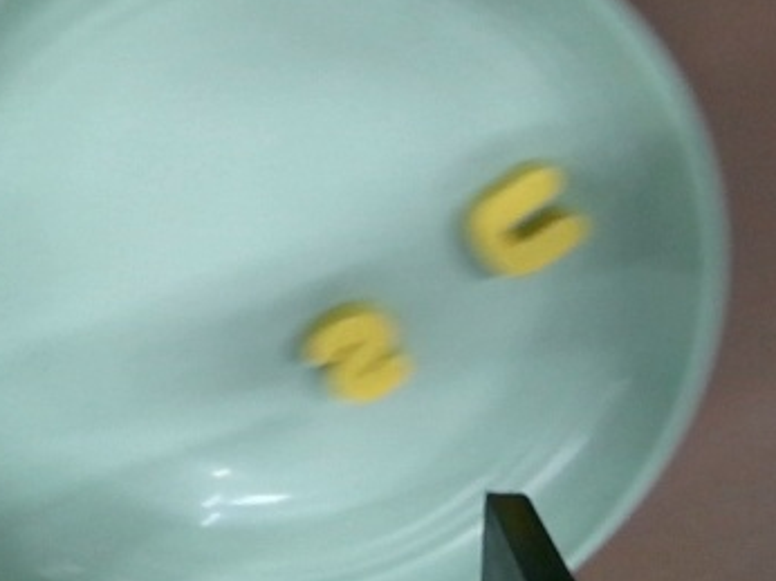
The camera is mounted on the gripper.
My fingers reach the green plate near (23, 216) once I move 0.051 metres to the left, 0.051 metres up and 0.039 metres forward.
